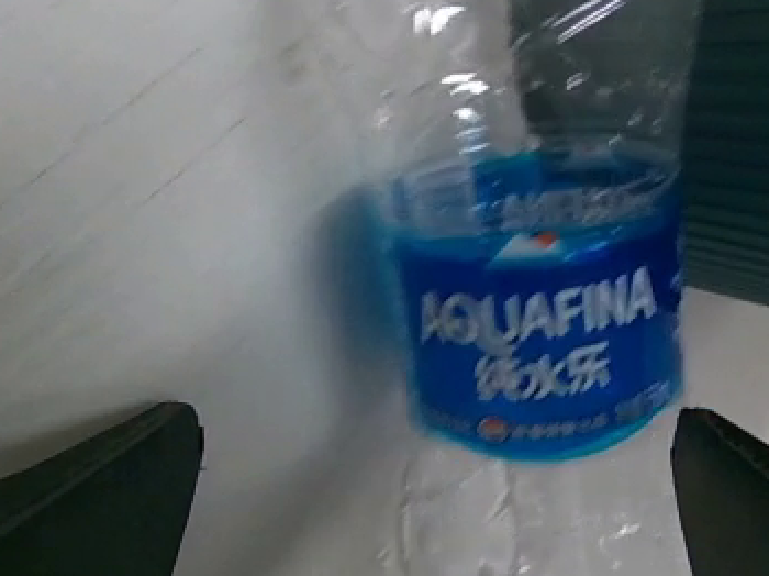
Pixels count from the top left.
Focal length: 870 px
fingers to the blue-labelled bottle at pixel (543,330) forward along the tool axis: 5 mm
L/R of the blue-labelled bottle at pixel (543,330) w.r.t. gripper: right
